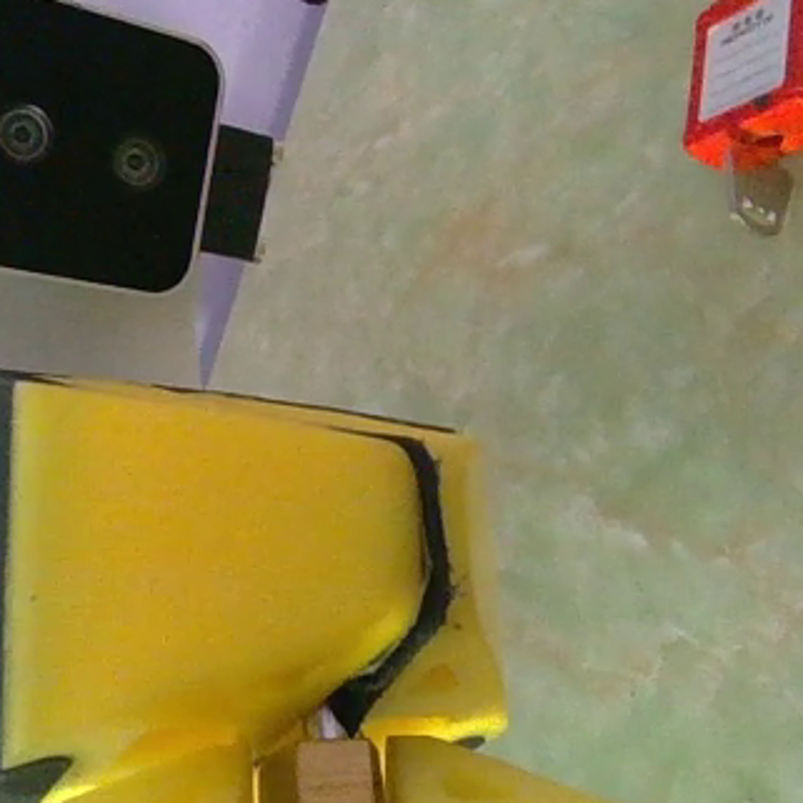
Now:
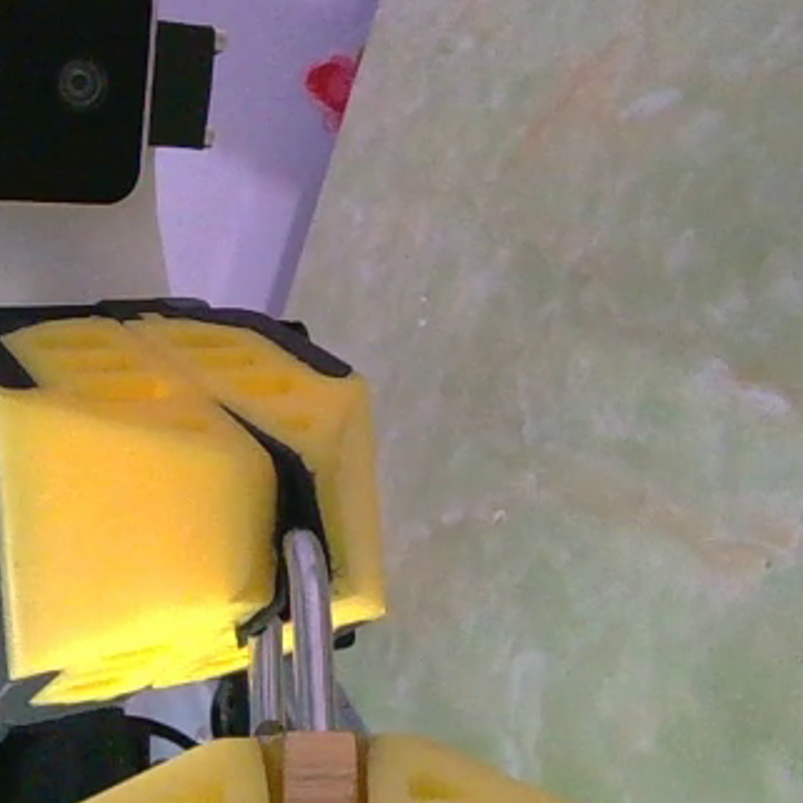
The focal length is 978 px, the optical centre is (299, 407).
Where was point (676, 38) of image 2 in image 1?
[544, 198]
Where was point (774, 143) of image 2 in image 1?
[628, 300]
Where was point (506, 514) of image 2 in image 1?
hidden
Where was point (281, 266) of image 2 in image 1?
hidden
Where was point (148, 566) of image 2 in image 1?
moved
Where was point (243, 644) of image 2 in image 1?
moved
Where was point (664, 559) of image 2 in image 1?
[542, 686]
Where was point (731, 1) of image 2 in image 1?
[590, 169]
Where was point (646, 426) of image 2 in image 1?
[524, 558]
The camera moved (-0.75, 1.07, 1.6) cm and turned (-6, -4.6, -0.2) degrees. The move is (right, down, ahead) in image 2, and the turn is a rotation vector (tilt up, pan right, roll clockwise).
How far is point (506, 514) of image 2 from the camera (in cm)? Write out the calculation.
Same point in image 1: hidden, so can't triangulate
Depth: about 35.9 cm
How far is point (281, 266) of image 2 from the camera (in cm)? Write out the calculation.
Same point in image 1: hidden, so can't triangulate
Depth: about 71.4 cm
